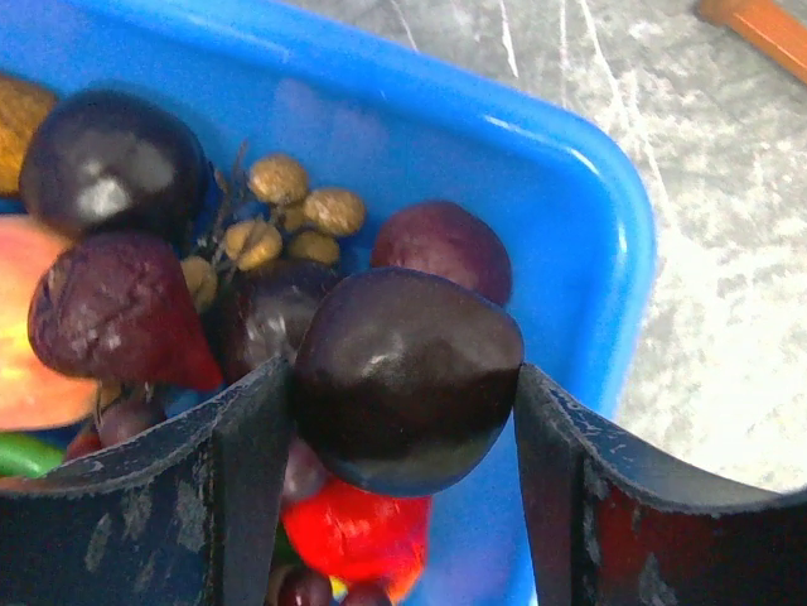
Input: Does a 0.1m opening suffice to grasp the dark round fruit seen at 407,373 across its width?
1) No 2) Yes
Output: 2) Yes
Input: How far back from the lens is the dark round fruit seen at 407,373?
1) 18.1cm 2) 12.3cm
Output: 2) 12.3cm
